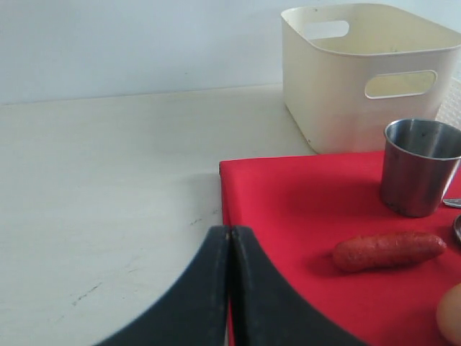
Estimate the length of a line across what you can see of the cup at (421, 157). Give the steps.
True size ≈ 10.4 cm
Opposite edges: (417, 217), (424, 119)
Size in pixels = sqrt((424 - 417)^2 + (217 - 119)^2) = 98 px
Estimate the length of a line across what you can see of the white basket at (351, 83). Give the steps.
True size ≈ 23.5 cm
Opposite edges: (283, 79), (451, 76)
Size in pixels = sqrt((451 - 283)^2 + (79 - 76)^2) = 168 px
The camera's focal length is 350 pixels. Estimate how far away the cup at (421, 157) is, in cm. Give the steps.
Distance = focal length * true size / size in pixels = 350 * 10.4 / 98 = 37.1 cm
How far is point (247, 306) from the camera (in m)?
0.07
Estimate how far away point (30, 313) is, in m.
0.31
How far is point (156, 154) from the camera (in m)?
0.51
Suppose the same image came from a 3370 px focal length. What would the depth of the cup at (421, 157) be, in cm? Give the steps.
Distance = focal length * true size / size in pixels = 3370 * 10.4 / 98 = 357.6 cm
